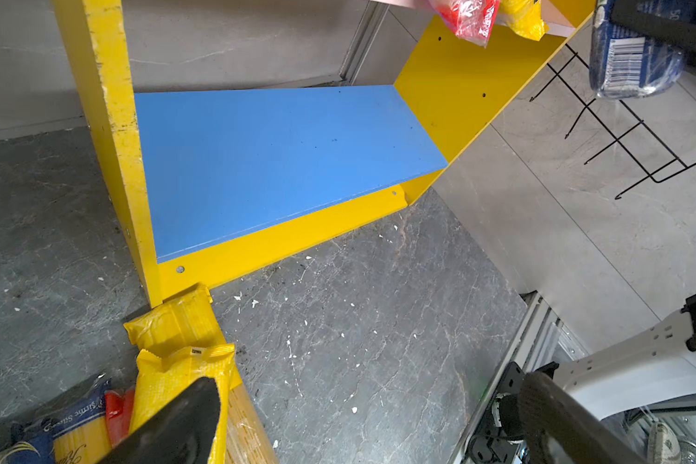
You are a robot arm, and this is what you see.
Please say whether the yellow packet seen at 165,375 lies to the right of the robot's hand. No.
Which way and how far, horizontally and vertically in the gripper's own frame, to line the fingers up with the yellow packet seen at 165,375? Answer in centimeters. 20.0 left; 18.0 down
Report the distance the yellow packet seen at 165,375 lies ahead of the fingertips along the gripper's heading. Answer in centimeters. 15.0
